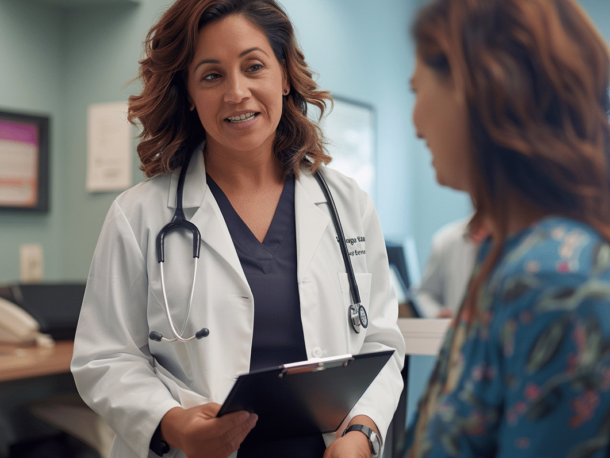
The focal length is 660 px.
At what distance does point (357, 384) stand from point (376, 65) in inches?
99.4

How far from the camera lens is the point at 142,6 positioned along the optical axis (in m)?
2.86

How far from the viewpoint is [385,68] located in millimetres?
3348

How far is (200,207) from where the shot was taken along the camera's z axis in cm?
124

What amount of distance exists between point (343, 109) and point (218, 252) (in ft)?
6.71

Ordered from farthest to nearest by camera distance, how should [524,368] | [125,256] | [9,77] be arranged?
[9,77]
[125,256]
[524,368]

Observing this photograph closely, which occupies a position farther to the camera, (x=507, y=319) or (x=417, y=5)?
(x=417, y=5)

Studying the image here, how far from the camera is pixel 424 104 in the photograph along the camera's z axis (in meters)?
0.60

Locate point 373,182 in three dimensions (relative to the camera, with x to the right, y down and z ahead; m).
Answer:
(0.34, -0.23, 3.30)

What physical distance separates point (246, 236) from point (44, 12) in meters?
2.41

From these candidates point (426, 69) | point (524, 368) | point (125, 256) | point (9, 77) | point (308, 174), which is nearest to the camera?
point (524, 368)

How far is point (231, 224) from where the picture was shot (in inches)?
49.1

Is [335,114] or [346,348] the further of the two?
[335,114]

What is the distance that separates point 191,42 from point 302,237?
0.41 metres

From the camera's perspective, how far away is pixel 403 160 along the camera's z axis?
11.4ft

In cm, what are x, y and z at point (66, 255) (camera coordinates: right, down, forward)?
(-115, 13, 318)

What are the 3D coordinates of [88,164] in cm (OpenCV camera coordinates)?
(-101, -30, 308)

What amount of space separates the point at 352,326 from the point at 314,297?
0.10m

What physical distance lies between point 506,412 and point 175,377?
764 mm

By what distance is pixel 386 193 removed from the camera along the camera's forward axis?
3.34 m

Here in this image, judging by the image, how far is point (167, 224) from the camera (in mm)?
1199

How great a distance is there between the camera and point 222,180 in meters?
1.31

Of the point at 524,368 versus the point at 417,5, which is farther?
the point at 417,5
